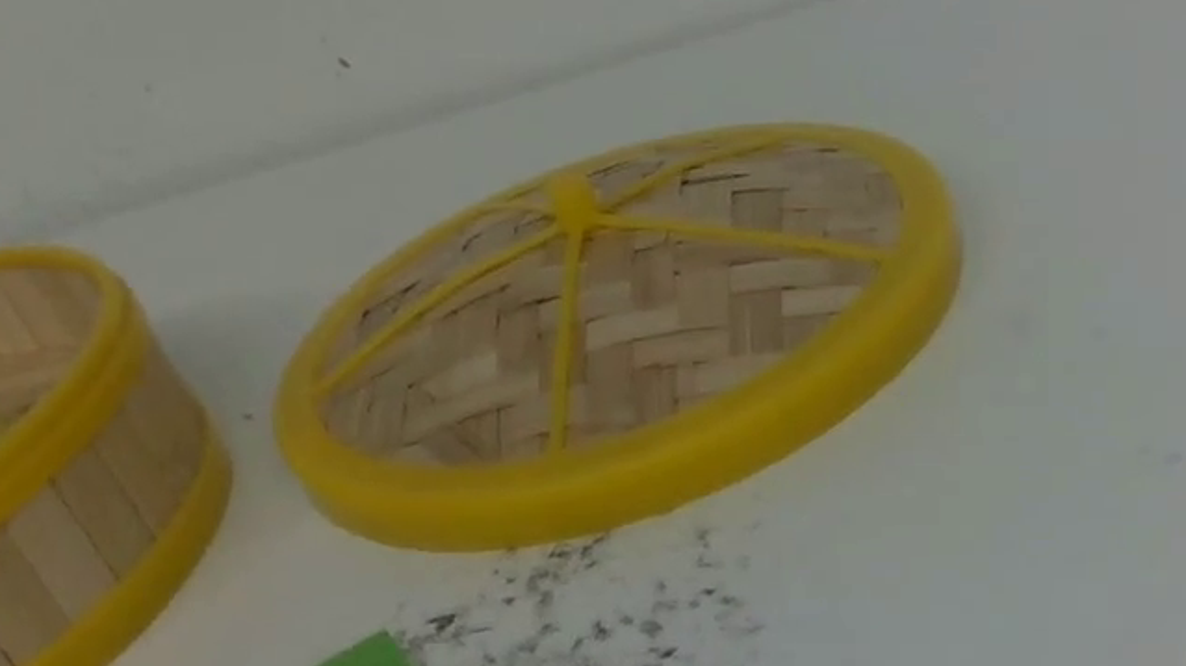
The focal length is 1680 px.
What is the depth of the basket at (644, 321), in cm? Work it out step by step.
Physical size ≈ 20.9 cm
Edge pixels: (292, 468), (946, 206)
Size in pixels = √((946 - 292)² + (468 - 206)²) = 705 px
Depth = focal length · physical size / size in pixels = 1680 · 20.9 / 705 = 49.8 cm
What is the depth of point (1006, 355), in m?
0.464
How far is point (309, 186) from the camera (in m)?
0.738
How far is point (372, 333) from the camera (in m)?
0.538
